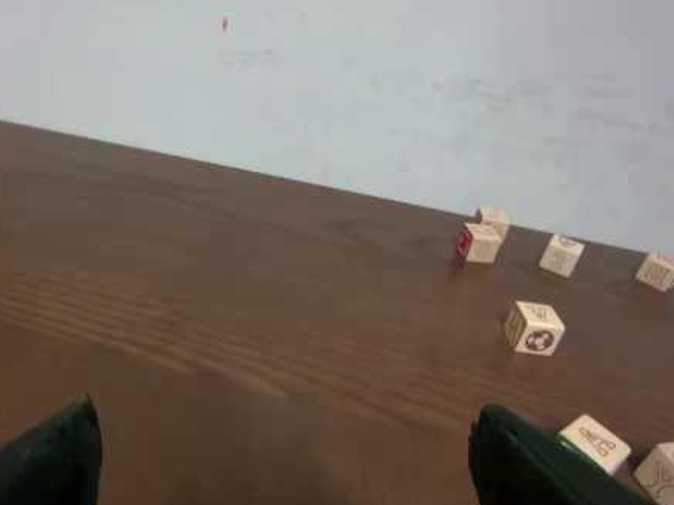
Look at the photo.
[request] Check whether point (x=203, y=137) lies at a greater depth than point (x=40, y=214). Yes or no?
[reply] yes
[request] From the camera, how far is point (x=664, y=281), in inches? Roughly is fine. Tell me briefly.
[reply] The picture puts point (x=664, y=281) at a depth of 21 inches.
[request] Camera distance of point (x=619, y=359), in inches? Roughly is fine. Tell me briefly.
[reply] In camera coordinates, point (x=619, y=359) has a depth of 17 inches.
